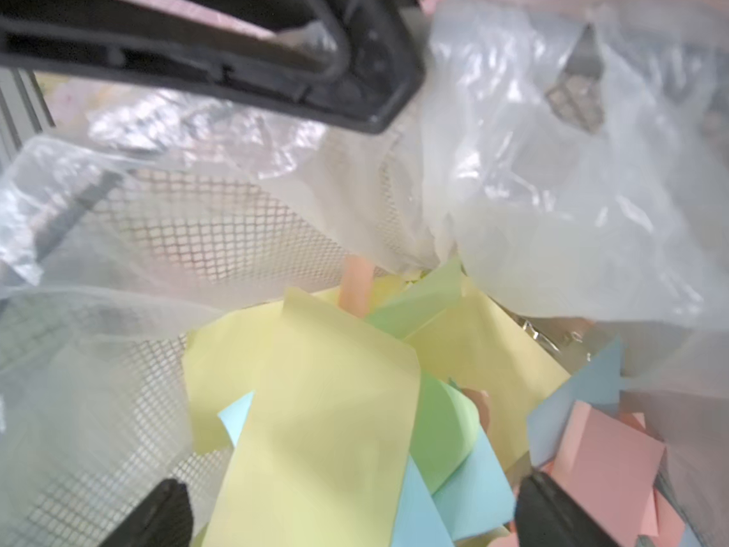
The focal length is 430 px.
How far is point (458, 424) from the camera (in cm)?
14.7
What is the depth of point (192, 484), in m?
0.171
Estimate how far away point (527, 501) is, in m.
0.091
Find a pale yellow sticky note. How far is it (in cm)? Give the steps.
Position in the image: (305, 510)
Edges: (246, 419), (406, 460)
Size in the image = √((406 − 246)² + (460 − 419)²) = 165 px
Real size ≈ 5.0 cm
Distance = focal length × real size ÷ size in the image = 430 × 5.0 ÷ 165 = 13.0 cm
